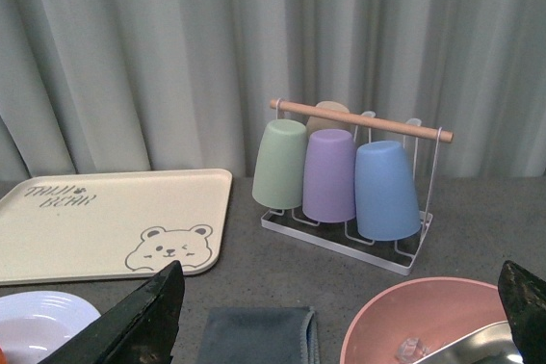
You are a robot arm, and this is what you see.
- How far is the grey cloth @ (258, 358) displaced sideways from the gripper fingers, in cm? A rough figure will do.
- Left 5 cm
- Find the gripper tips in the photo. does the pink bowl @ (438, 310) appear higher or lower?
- Lower
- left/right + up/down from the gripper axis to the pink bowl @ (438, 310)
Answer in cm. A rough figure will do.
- Right 12 cm; down 21 cm
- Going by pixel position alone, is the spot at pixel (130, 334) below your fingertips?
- Yes
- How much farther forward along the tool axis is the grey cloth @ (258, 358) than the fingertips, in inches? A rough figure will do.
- 7 in
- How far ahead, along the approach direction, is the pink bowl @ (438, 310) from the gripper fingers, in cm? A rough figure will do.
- 18 cm
